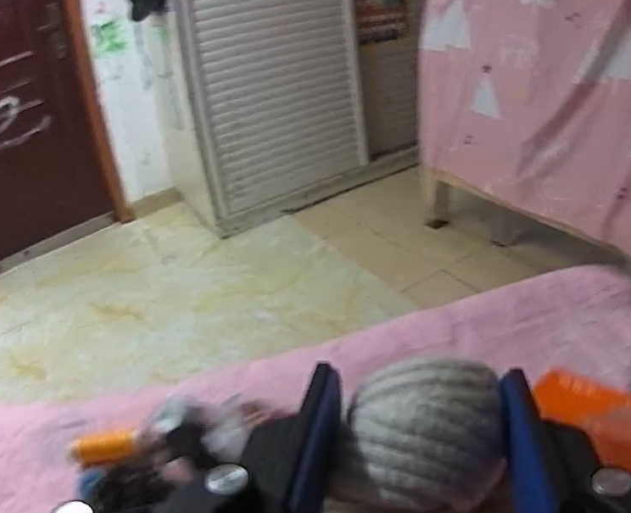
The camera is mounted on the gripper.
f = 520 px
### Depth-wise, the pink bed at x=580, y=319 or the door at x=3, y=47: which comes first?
the pink bed

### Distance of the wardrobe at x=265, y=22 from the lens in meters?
1.94 meters

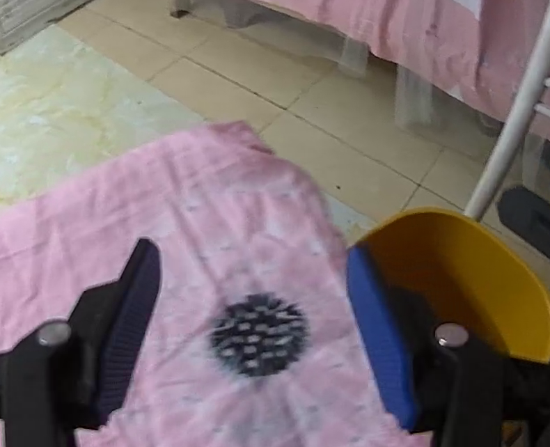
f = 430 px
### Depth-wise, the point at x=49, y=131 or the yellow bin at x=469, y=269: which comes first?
the yellow bin at x=469, y=269

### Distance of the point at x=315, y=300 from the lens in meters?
0.24 meters

